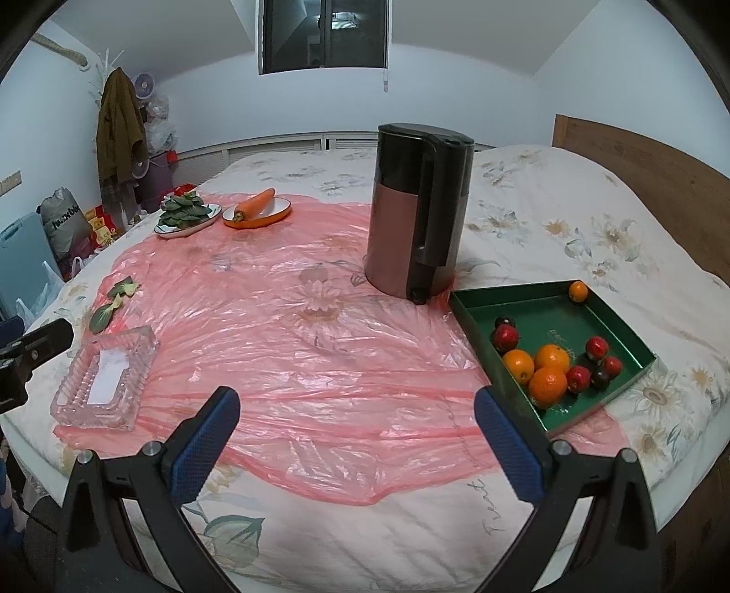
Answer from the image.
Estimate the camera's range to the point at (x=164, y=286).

Approximately 0.395 m

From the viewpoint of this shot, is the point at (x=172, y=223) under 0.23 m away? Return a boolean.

False

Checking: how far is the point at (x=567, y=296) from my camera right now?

Approximately 0.409 m

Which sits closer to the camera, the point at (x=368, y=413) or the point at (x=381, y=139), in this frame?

The point at (x=368, y=413)

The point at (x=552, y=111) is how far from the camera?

Approximately 1.454 m

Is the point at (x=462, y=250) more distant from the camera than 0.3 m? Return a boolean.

True

